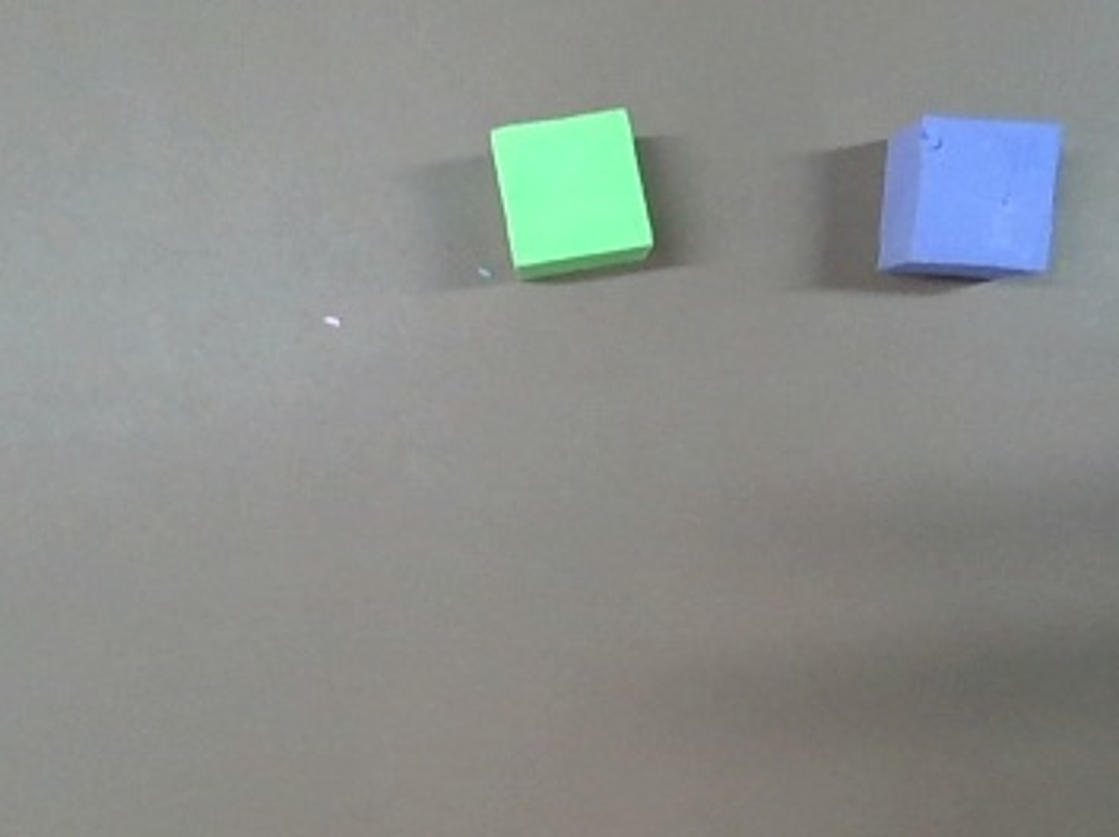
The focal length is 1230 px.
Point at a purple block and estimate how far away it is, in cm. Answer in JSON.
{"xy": [965, 175], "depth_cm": 52.9}
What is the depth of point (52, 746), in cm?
61.8
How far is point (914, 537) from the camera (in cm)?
60.3
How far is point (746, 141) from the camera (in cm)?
58.5
